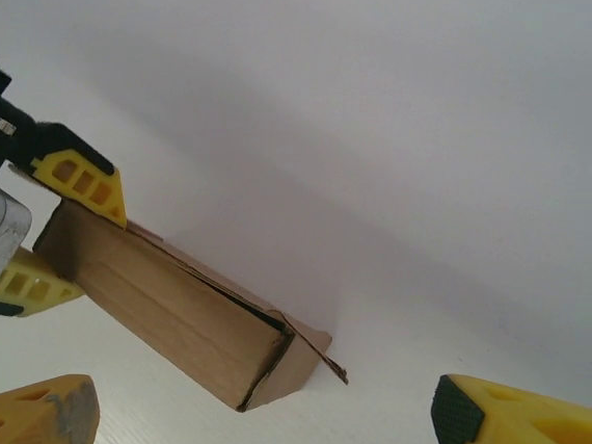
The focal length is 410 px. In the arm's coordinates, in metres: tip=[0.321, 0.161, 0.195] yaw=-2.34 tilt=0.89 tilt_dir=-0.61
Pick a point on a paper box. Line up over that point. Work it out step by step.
Paper box: pixel (172, 312)
Going straight down, the gripper lands at: (323, 415)
Offset right in the picture: about -0.057 m
Offset up in the picture: about 0.041 m
Picture right, in the arm's axes = (cos(yaw), sin(yaw)) = (cos(-2.34), sin(-2.34)) = (-0.696, -0.718)
Picture up, in the arm's axes = (-sin(yaw), cos(yaw)) = (0.718, -0.696)
Move = offset right * picture right + offset up * picture up = -0.057 * (-0.696, -0.718) + 0.041 * (0.718, -0.696) = (0.069, 0.012) m
New position = tip + move = (0.321, 0.161) + (0.069, 0.012) = (0.390, 0.173) m
Length of the move = sqrt(0.069^2 + 0.012^2) = 0.070 m
Lined up before the move (within 0.02 m)? 0.070 >= 0.02, so no
